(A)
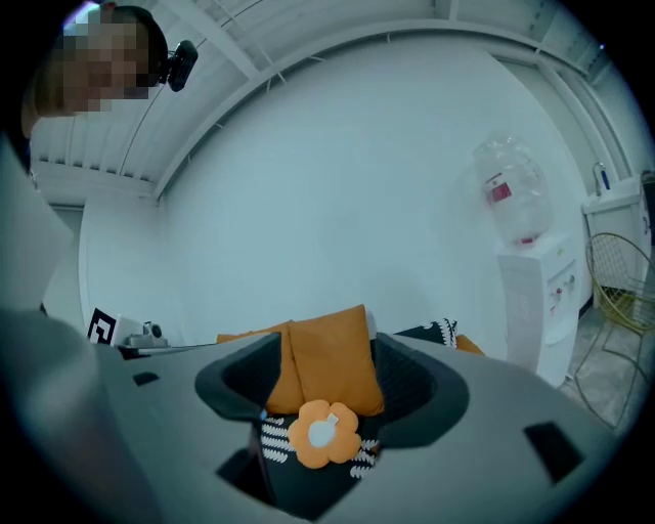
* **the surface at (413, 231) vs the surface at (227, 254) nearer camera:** the surface at (413, 231)
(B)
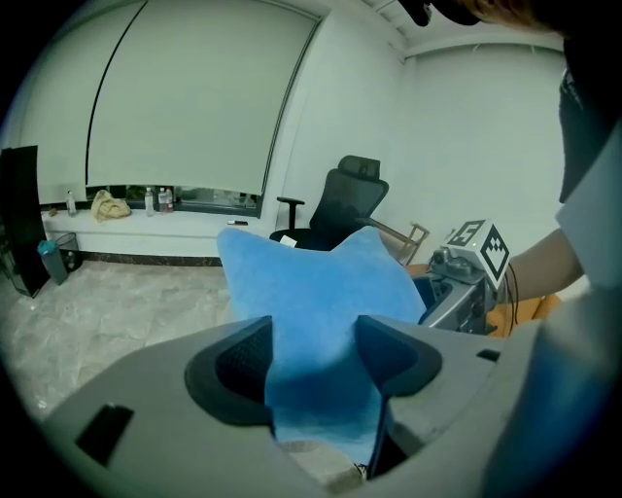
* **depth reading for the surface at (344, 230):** 107.7 cm
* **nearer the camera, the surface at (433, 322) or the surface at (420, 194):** the surface at (433, 322)
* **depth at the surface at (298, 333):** 10.2 cm
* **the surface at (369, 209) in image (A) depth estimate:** 70.8 cm
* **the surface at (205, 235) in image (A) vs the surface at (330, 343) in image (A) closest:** the surface at (330, 343) in image (A)
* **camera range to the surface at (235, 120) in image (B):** 81.0 cm
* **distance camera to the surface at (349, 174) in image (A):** 73.0 cm
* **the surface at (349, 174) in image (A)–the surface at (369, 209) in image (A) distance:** 21.6 cm
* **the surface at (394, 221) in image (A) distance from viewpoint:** 67.5 cm
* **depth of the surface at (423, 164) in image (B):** 98.5 cm
